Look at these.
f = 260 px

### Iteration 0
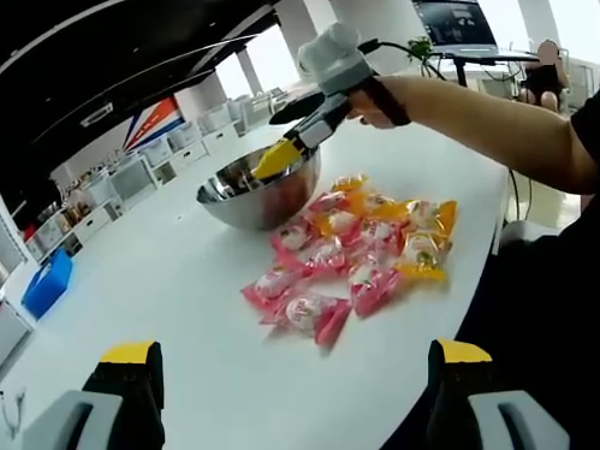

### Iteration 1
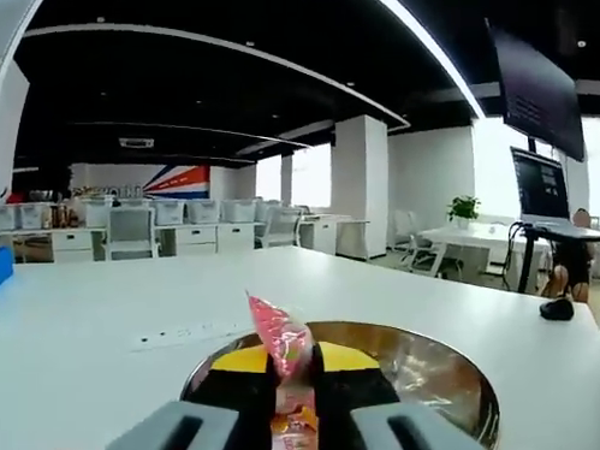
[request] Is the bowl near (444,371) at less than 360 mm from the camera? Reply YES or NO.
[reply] YES
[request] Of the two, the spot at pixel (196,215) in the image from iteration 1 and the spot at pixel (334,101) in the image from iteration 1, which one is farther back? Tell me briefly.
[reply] I think the spot at pixel (334,101) in the image from iteration 1.
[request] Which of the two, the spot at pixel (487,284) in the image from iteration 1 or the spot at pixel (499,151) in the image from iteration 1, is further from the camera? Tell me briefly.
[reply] The farther one is the spot at pixel (499,151) in the image from iteration 1.
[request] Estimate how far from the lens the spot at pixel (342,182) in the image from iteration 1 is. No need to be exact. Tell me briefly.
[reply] Depth: 4494 mm.
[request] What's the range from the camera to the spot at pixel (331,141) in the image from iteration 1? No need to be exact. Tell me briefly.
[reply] Around 5314 mm.
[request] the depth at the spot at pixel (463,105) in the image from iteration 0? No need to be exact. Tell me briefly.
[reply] About 239 mm from the camera.
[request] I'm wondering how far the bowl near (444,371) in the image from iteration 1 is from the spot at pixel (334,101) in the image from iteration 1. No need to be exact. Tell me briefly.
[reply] Roughly 4288 mm.
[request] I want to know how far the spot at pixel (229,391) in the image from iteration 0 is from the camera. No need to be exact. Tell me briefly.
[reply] 180 mm from the camera.
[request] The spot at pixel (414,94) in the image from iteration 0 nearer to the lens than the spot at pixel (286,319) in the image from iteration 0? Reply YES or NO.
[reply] NO
